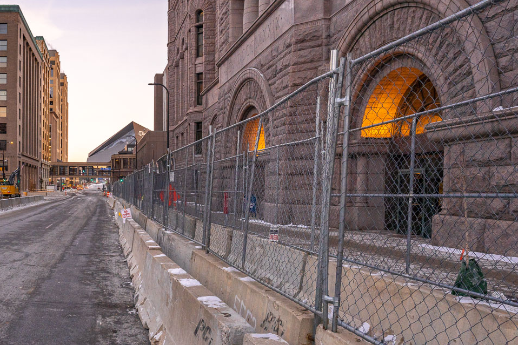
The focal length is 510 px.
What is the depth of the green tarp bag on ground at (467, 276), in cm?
407.8
